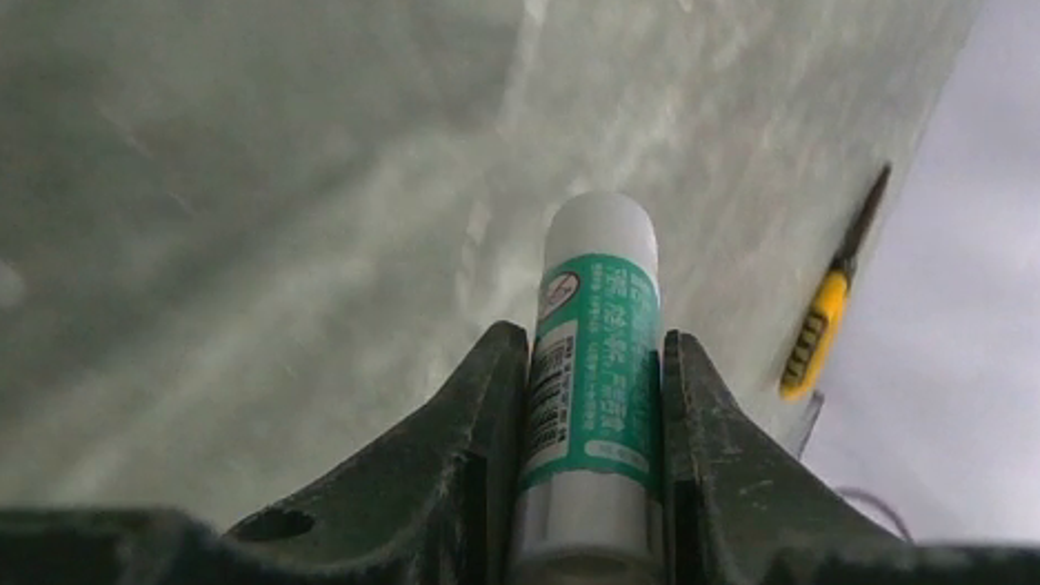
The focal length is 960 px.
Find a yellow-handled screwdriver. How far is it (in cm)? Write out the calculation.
Position in the image: (832, 292)
Opposite edges: (790, 398), (883, 167)
Apparent size = √((883 − 790)² + (398 − 167)²) = 249 px
Actual size ≈ 16.1 cm
Distance = focal length × actual size / apparent size = 960 × 16.1 / 249 = 62.1 cm
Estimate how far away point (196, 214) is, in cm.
13.5
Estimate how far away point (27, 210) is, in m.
0.112
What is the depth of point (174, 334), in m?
0.141
